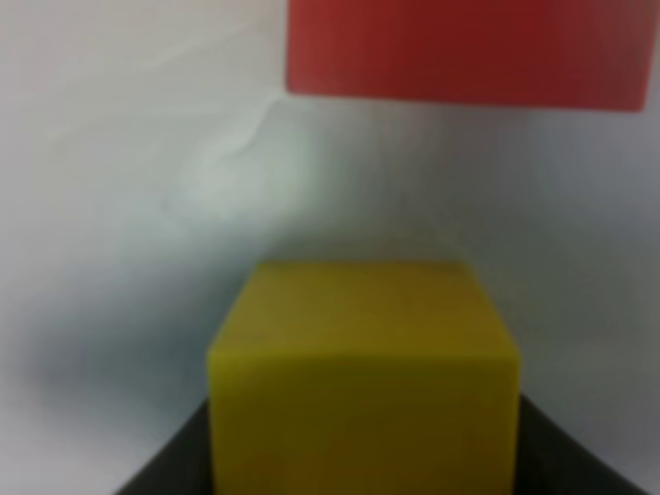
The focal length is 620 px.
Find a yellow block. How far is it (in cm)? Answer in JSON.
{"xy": [365, 376], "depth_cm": 8.8}
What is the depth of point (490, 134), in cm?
11.0
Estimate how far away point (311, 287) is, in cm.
10.8
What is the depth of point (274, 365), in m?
0.088
